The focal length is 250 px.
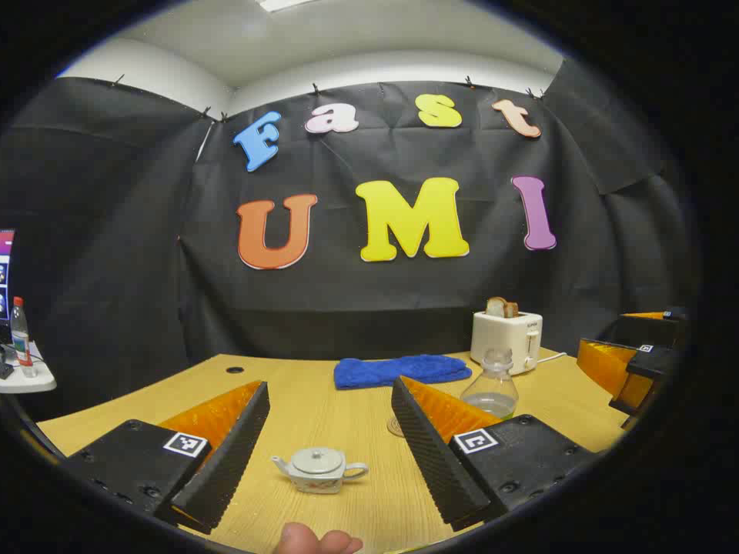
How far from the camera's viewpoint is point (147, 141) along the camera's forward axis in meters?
0.552

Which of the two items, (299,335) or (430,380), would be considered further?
(299,335)

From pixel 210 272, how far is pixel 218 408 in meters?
0.865

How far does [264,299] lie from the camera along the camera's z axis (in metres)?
0.762

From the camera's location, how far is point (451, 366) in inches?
21.81

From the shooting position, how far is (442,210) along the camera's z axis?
30.07 inches

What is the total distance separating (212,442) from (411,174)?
905 millimetres

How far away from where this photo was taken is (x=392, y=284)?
0.749 meters

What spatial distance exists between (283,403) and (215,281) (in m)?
0.601

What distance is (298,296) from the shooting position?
2.487 feet

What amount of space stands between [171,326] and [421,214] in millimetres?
1022

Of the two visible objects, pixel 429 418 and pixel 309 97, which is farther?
pixel 309 97

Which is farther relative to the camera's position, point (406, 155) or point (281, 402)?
point (406, 155)

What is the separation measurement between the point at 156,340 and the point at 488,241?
122.6 centimetres

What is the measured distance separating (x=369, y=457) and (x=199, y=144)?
1.489 meters

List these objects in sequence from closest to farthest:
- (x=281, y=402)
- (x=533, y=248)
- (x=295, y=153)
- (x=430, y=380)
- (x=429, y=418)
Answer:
(x=429, y=418) < (x=281, y=402) < (x=430, y=380) < (x=533, y=248) < (x=295, y=153)

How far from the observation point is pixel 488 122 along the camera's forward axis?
32.15 inches

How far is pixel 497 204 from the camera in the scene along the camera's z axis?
747mm

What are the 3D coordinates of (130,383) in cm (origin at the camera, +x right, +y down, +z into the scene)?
(-79.4, 42.4, 45.4)

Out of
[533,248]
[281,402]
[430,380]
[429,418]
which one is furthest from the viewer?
[533,248]

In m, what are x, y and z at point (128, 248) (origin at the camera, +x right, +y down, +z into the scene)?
(-0.822, -0.123, 0.541)

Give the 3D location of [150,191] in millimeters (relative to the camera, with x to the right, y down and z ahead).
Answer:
(-834, -400, 621)

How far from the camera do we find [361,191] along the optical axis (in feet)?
2.615
